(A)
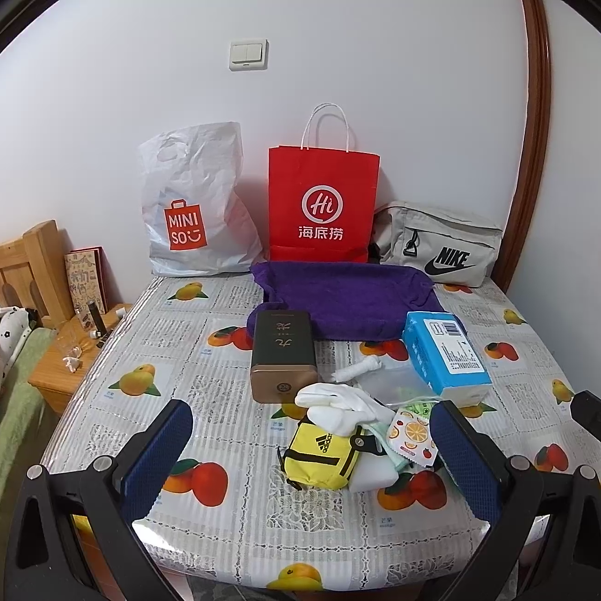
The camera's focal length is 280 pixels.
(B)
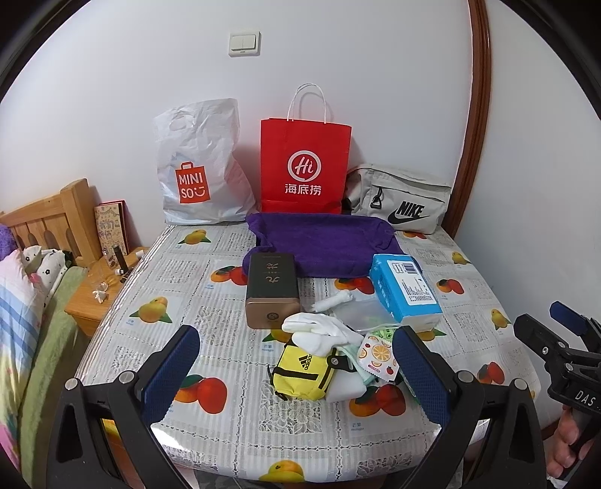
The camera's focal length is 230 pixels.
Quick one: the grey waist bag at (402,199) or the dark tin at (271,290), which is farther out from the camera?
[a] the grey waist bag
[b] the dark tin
[a] the grey waist bag
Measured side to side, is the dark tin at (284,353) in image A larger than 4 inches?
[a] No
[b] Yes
[a] No
